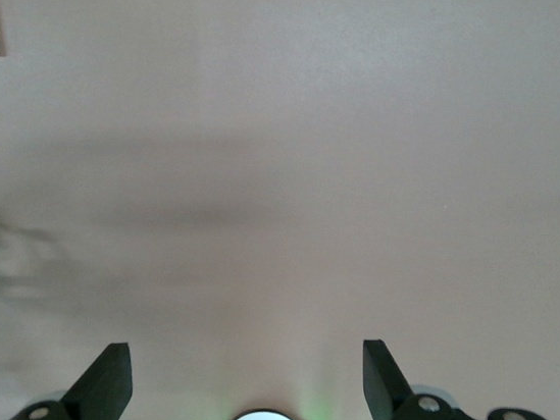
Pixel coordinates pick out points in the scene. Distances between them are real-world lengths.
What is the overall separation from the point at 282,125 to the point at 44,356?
1.922ft

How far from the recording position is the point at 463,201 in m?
0.607

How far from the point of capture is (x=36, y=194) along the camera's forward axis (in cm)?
60.5

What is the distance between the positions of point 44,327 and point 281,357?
41.6 centimetres

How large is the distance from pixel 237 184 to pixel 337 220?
0.165m

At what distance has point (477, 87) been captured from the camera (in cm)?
55.6

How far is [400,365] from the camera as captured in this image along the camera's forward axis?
0.699 m

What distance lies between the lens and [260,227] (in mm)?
621

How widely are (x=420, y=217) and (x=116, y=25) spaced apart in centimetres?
52.3

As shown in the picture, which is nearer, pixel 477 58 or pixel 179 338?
pixel 477 58

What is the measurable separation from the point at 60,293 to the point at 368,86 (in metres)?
0.596

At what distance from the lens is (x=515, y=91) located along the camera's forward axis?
0.557m

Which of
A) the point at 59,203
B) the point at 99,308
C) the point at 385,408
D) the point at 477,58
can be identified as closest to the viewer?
the point at 385,408

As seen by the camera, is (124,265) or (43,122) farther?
(124,265)

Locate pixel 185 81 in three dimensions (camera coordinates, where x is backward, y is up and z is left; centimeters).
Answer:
(-55.4, 18.3, 13.4)

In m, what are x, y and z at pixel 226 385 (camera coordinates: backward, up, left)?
(-0.714, -0.318, 0.096)

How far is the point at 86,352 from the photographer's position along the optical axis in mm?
693

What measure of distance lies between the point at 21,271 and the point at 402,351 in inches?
25.95

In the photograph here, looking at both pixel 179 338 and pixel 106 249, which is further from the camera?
pixel 179 338

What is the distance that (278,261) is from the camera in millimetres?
639

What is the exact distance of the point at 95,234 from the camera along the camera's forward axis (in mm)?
625

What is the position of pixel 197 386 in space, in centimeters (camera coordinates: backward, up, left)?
(-71.5, -32.1, 15.0)

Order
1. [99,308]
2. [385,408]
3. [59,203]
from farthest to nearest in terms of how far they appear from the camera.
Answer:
[99,308], [59,203], [385,408]
